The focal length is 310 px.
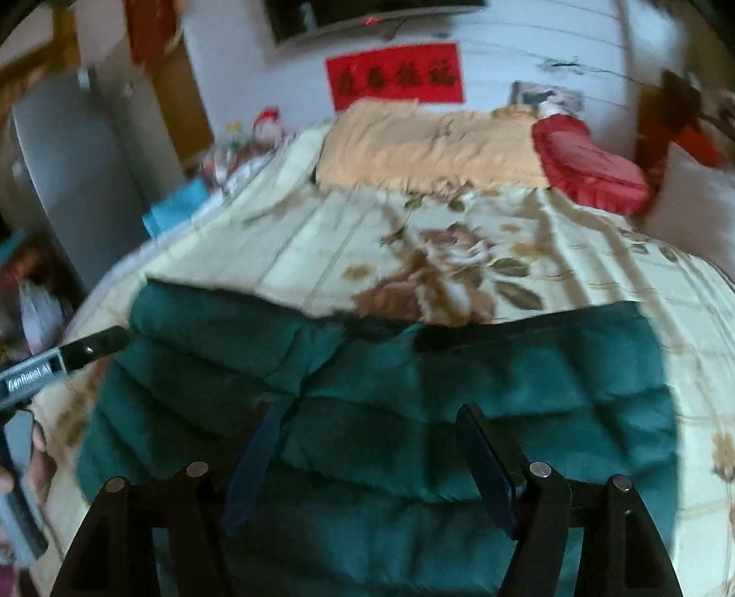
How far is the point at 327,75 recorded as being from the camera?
939 millimetres

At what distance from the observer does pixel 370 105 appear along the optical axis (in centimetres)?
89.9

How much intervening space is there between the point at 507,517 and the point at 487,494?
13 mm

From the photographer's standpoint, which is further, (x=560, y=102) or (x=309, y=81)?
(x=309, y=81)

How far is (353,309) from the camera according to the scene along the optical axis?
362mm

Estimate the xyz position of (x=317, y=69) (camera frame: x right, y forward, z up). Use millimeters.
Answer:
(-185, 926, 889)

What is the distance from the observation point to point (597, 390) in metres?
0.14

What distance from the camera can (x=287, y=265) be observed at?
0.46 metres

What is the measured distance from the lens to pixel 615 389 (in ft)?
0.43

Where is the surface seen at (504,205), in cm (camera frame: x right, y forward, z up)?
(31.5, 63.6, 22.0)

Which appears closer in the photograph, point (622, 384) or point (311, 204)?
point (622, 384)

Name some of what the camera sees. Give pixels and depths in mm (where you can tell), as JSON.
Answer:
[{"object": "peach blanket", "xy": [434, 145], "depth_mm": 757}, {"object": "grey cabinet", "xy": [76, 175]}, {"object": "red banner", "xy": [394, 76], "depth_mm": 887}, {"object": "red cushion", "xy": [593, 170], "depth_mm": 573}, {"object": "white pillow", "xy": [707, 225]}]

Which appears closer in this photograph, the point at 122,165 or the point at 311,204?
the point at 311,204

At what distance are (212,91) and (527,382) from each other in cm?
158.0

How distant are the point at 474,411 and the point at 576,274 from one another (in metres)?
0.34

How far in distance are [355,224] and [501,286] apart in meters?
0.29

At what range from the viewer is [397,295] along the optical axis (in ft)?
1.21

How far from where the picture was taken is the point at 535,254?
39.0 centimetres
